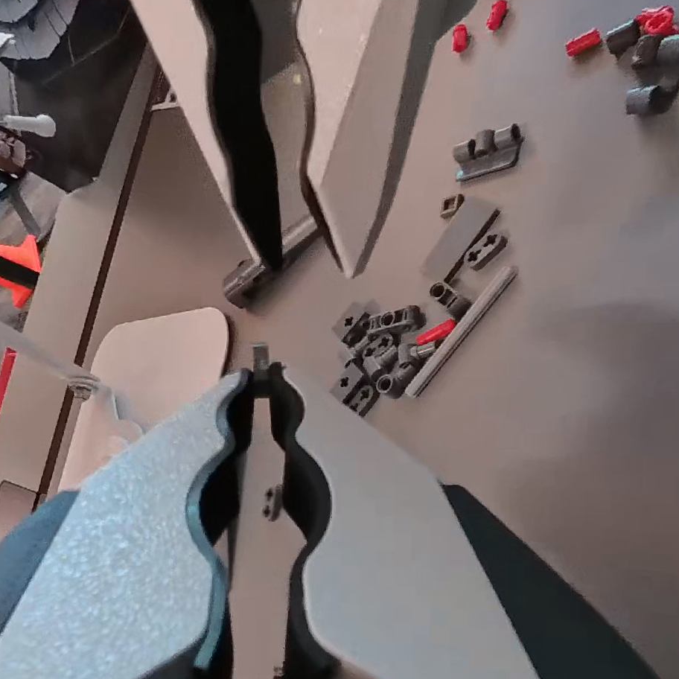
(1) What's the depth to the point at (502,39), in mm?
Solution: 276mm.
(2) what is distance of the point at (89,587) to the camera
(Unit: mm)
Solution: 69mm.
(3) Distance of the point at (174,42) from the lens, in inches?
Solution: 5.2in.
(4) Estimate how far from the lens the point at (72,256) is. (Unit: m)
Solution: 0.551m.
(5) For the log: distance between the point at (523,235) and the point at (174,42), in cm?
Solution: 14.1cm.
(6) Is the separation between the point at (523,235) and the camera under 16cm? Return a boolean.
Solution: False
